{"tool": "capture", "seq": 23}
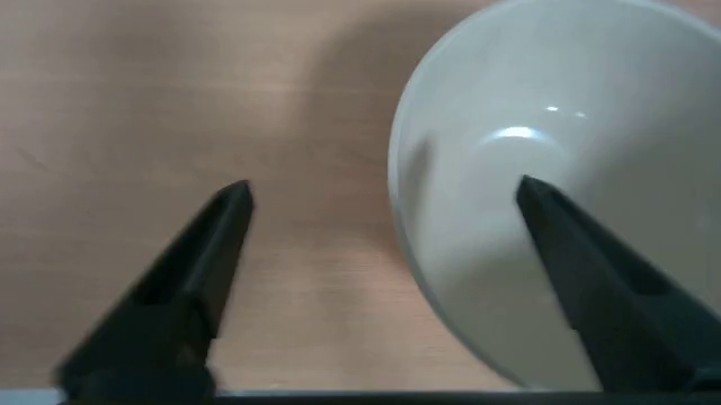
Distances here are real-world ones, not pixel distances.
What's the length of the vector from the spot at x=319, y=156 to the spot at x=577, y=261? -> 12.1 cm
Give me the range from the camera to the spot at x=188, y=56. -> 18.3 cm
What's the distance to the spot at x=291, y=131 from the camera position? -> 18.1 cm
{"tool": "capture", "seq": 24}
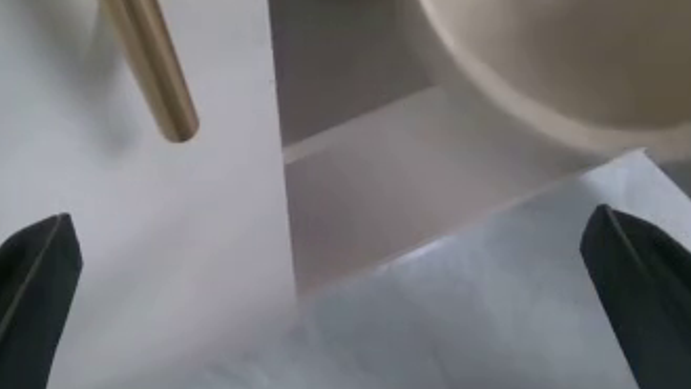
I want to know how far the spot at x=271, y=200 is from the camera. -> 33.4 cm
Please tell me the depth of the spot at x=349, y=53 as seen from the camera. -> 35.1 cm
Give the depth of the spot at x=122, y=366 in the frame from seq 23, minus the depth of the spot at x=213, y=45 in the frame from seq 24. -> -14.3 cm
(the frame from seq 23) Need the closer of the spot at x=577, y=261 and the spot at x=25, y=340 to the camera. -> the spot at x=577, y=261
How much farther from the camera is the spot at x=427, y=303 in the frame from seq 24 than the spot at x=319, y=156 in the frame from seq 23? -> 51.8 cm
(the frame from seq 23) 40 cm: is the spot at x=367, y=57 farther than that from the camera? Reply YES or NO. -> NO
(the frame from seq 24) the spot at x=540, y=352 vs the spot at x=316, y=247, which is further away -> the spot at x=540, y=352
